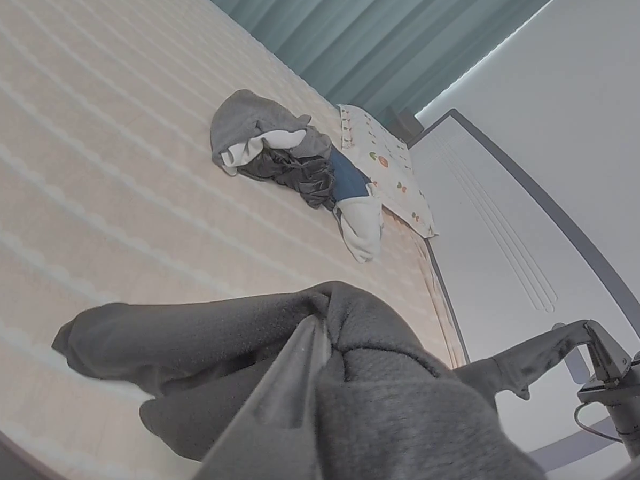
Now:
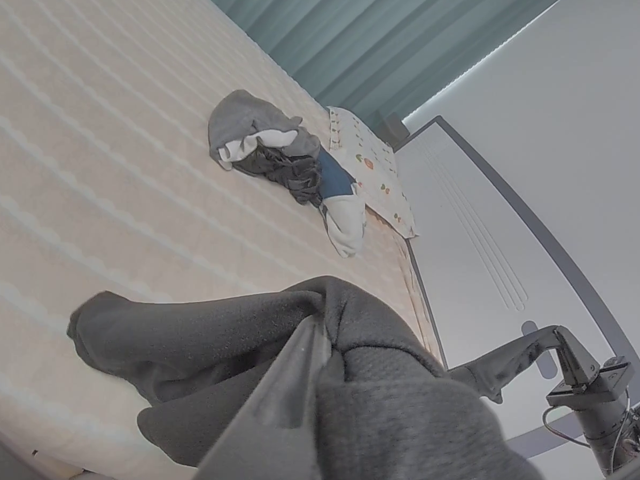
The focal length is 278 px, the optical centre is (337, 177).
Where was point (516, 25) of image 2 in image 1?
[526, 11]
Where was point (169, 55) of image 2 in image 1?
[168, 58]
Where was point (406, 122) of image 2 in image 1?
[419, 116]
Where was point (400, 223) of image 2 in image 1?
[419, 222]
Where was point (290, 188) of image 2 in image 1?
[301, 192]
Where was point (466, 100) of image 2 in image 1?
[480, 91]
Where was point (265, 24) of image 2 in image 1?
[270, 24]
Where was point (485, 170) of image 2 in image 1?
[505, 163]
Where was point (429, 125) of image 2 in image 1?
[444, 118]
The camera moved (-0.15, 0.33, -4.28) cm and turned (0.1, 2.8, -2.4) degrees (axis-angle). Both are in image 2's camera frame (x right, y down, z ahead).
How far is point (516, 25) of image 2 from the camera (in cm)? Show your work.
Match in image 1: (526, 11)
Lens distortion: too large to triangulate
Depth ≈ 150.4 cm
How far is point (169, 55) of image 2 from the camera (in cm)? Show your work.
Match in image 1: (168, 58)
Lens distortion: too large to triangulate
Depth ≈ 58.6 cm
